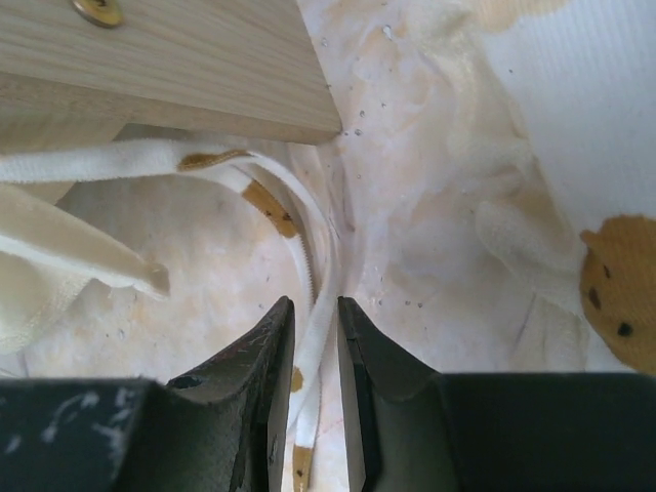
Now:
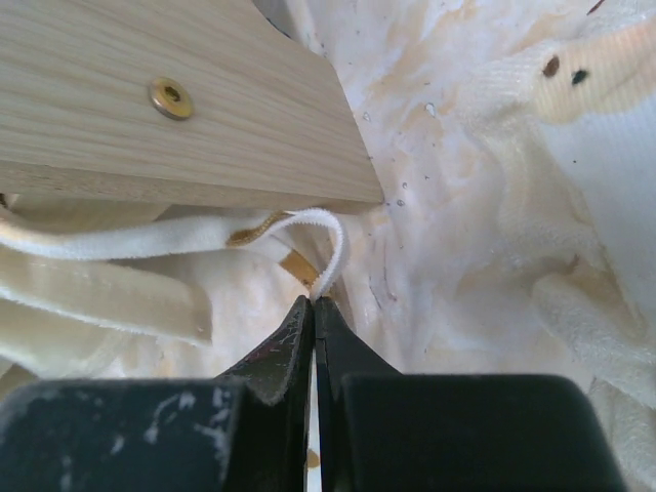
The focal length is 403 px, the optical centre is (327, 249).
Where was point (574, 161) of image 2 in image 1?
[510, 70]
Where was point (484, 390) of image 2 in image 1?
on the gripper
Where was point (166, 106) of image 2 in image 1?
[90, 11]
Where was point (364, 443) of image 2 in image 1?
on the gripper
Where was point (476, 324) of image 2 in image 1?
[428, 250]
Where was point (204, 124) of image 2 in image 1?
[136, 35]
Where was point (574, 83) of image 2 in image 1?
out of view
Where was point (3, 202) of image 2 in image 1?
out of view
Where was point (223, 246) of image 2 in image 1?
[175, 170]
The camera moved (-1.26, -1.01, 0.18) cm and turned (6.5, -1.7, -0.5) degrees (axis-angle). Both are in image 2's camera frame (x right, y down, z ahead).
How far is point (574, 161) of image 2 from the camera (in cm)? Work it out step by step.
In image 1: (510, 70)
Lens distortion: small
Corrected for the turn = (510, 70) rotated by (-6.5, 1.7, 0.5) degrees = (518, 122)
Disparity in x = 518 - 574 = -56 px
Pixels from centre = 518 - 327 = 191 px
Depth = (focal length × move right - pixels from centre × move ahead) / disparity = (403 × (-1.26) - 191 × 0.18) / (-56) = (-507.78 - 34.38) / (-56) = -542.16 / (-56) = 9.7 cm
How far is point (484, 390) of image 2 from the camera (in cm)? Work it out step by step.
In image 1: it moves with the camera, so can't triangulate
Depth by eye ≈ 3.3 cm
